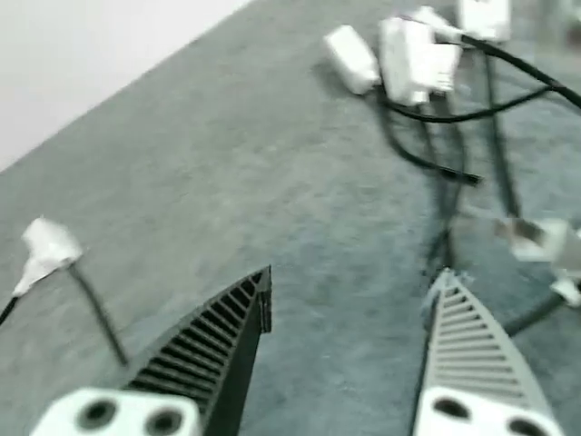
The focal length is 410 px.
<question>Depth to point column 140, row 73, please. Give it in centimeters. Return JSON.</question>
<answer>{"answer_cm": 45.3}</answer>
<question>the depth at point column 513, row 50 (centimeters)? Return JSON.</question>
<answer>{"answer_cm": 26.7}</answer>
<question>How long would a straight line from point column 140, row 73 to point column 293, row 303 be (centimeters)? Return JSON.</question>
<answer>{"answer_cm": 34.0}</answer>
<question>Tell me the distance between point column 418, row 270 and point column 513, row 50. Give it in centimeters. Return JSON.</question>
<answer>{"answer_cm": 16.2}</answer>
